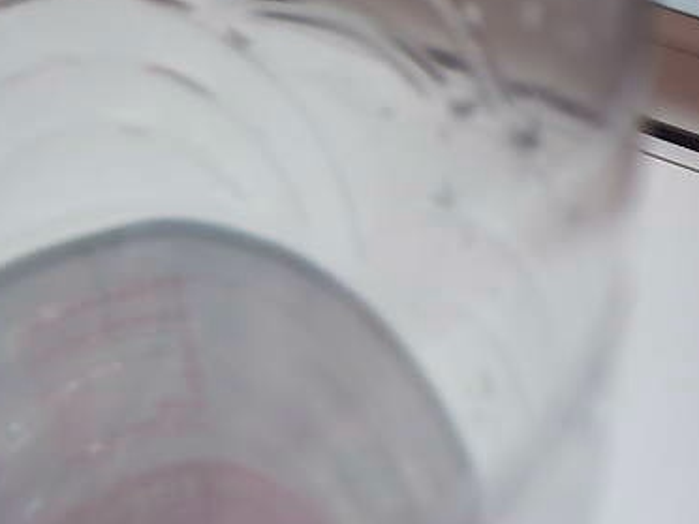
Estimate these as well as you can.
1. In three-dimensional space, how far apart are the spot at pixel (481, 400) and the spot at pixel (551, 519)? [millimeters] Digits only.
47
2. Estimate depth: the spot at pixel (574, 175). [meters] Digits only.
0.399
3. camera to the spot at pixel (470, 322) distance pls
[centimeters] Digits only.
32.4
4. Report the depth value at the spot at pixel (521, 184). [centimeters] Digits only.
39.0
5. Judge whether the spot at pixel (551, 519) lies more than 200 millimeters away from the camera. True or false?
True.
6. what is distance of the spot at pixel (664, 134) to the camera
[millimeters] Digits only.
431
